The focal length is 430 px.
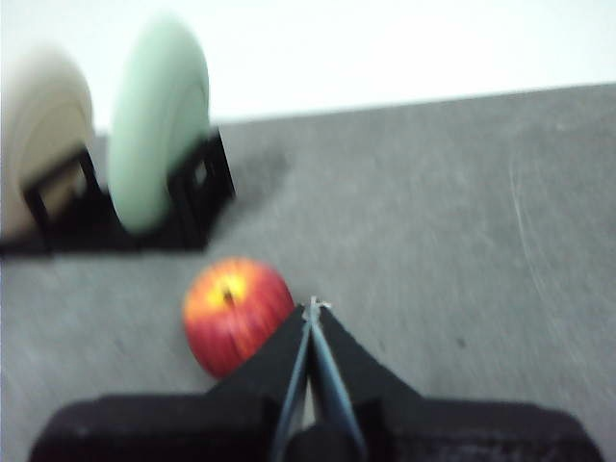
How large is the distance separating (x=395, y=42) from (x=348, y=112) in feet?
0.414

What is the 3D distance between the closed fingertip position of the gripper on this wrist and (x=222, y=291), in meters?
0.148

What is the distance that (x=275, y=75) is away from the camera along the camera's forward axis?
72.6 cm

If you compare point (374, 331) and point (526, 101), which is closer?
point (374, 331)

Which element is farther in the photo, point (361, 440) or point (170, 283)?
point (170, 283)

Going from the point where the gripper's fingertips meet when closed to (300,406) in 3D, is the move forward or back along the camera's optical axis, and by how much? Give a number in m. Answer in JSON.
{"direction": "back", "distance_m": 0.038}

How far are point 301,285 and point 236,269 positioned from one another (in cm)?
9.4

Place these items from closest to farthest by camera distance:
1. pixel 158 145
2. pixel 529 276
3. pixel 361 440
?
pixel 361 440 → pixel 529 276 → pixel 158 145

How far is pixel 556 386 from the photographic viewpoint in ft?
0.830

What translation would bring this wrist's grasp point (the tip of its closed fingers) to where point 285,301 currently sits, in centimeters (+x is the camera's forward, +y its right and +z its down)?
(13.3, -1.9, 1.8)

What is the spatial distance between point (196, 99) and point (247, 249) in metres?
0.155

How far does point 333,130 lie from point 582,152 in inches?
13.00

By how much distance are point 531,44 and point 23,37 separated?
0.831 m

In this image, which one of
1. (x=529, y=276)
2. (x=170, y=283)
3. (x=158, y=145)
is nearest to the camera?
(x=529, y=276)

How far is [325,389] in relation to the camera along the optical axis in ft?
0.311

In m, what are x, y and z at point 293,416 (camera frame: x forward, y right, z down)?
(0.081, -0.004, 0.035)

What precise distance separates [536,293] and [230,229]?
0.290 meters

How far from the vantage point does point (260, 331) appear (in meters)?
0.251

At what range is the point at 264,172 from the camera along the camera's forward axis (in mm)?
566

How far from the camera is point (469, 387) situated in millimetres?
261

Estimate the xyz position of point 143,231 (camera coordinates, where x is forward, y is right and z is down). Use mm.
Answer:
(414, -163, 2)

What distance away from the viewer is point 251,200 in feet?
1.655

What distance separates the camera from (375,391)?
0.245ft

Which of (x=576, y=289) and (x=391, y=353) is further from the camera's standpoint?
(x=576, y=289)

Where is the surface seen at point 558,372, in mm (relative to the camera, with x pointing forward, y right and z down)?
(261, 145, 85)

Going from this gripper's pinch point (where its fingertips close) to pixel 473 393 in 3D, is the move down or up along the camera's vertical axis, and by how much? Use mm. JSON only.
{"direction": "down", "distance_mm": 70}

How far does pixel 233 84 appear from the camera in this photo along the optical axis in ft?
2.431
